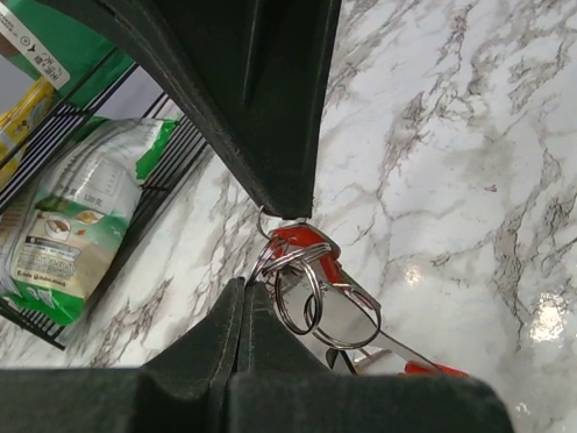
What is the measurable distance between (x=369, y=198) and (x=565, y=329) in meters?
0.181

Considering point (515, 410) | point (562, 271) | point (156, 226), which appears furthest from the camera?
point (156, 226)

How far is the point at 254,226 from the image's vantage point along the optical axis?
1.461 ft

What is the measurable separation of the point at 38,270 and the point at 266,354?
423 mm

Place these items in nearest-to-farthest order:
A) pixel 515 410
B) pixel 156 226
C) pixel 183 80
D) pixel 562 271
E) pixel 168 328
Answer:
pixel 183 80, pixel 515 410, pixel 562 271, pixel 168 328, pixel 156 226

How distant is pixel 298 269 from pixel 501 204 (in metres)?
0.233

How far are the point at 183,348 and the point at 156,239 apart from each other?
1.463 feet

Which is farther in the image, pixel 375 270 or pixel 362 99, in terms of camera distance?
pixel 362 99

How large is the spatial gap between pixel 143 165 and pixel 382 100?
268mm

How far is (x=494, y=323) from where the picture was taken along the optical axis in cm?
27.5

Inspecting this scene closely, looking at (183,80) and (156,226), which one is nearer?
(183,80)

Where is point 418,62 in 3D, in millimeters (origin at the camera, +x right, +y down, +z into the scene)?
(136, -162, 490)

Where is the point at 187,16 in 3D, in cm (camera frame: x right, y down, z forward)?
(-2.9, -5.7, 13.1)

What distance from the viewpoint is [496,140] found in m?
0.368

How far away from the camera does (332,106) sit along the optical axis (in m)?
0.516

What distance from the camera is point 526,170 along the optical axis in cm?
33.7

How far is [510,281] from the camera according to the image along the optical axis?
288 millimetres

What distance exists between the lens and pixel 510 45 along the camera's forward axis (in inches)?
17.10

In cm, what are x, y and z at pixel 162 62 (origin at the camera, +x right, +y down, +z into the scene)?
(-3.8, -4.6, 13.5)

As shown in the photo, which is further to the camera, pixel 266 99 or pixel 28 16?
pixel 28 16

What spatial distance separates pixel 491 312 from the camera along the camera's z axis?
280 millimetres

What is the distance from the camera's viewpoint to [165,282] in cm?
45.6

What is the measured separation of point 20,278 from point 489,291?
0.423m
